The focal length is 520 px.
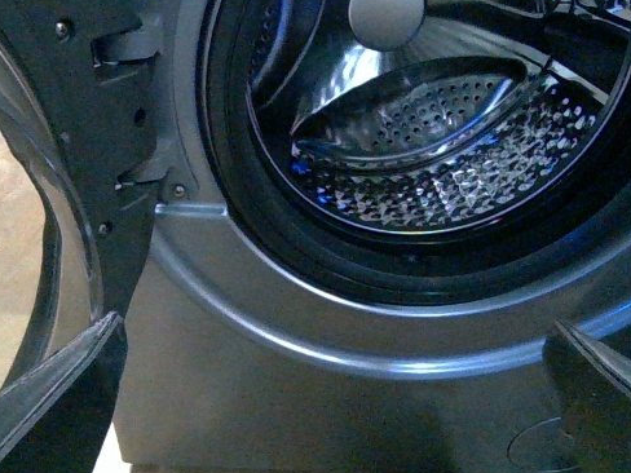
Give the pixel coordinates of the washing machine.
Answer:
(283,412)

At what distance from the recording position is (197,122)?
36.5 cm

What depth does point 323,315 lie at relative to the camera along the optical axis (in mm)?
472

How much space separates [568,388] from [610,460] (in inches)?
0.52

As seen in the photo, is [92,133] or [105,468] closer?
[92,133]

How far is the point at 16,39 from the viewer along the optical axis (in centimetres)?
21.9

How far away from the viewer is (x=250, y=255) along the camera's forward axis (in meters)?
0.431

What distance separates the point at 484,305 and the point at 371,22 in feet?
1.500

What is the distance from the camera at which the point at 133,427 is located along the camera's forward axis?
0.548 metres

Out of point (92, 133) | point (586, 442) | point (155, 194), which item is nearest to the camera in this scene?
point (586, 442)

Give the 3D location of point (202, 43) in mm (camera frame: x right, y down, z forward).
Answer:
(-74, -127, 333)

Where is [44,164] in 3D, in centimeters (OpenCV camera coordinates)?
(-11.0, -2.9, 20.2)

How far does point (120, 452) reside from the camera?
0.580m

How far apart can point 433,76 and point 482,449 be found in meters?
0.536

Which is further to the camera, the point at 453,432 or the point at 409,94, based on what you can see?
the point at 409,94

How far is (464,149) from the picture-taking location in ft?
2.527

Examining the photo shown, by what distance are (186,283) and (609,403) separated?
1.260ft

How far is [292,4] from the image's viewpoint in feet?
2.271
